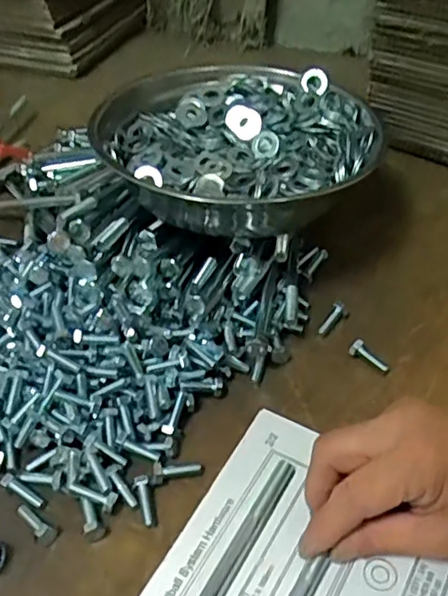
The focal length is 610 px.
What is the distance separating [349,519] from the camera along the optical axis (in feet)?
0.936

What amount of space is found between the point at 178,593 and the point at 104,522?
0.081 meters

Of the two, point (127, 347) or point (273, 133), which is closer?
point (127, 347)

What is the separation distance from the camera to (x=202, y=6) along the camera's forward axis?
31.51 inches

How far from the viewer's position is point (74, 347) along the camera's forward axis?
1.378 ft

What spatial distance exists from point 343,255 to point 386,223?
0.191ft

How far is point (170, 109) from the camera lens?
0.542 meters

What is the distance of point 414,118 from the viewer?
59.4 centimetres

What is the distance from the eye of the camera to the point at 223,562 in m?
0.312

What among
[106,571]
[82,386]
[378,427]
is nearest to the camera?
[378,427]

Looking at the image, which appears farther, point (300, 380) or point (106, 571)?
point (300, 380)

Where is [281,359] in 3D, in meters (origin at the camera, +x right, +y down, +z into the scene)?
(0.042, 0.045, 0.445)

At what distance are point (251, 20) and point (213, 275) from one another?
450 millimetres

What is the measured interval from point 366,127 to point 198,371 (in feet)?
0.801

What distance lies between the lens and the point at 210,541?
32.1 cm

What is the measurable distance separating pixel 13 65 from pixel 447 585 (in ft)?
2.646

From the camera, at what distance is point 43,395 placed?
41.2 cm

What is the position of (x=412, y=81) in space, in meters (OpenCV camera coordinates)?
(0.175, -0.200, 0.577)

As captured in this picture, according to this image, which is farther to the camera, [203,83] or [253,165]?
[203,83]

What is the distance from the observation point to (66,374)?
1.347 feet

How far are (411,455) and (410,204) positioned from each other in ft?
1.106

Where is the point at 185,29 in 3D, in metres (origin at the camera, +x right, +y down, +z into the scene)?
(-0.052, -0.360, 0.853)

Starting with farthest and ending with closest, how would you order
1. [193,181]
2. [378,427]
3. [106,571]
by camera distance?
[193,181] > [106,571] > [378,427]
